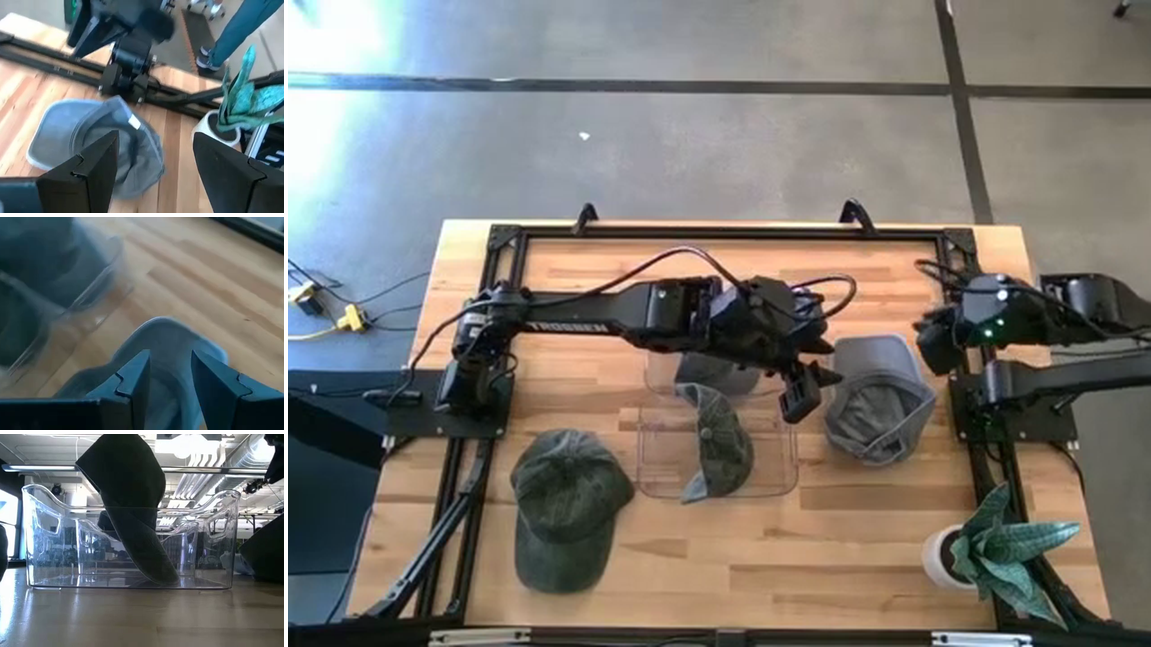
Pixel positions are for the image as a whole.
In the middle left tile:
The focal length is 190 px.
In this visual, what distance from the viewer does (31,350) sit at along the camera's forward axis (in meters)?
0.380

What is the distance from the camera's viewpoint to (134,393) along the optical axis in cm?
6.2

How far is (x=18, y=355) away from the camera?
0.372 metres

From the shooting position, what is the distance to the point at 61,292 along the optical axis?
0.368m

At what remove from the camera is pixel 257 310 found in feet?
1.024

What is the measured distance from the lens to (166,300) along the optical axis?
14.30 inches

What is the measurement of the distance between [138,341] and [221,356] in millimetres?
129

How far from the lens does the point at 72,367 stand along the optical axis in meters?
0.365

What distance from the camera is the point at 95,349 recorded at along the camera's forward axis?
365 millimetres

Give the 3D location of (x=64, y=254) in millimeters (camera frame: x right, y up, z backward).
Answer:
(-128, 114, -322)

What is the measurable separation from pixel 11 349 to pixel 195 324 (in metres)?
0.336

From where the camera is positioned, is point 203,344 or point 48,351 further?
point 48,351

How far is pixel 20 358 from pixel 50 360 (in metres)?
0.052

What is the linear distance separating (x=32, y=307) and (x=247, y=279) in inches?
15.94

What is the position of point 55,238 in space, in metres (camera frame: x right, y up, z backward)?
(-0.130, 0.128, -0.294)

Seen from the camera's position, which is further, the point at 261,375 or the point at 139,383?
the point at 261,375

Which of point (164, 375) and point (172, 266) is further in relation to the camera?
point (172, 266)
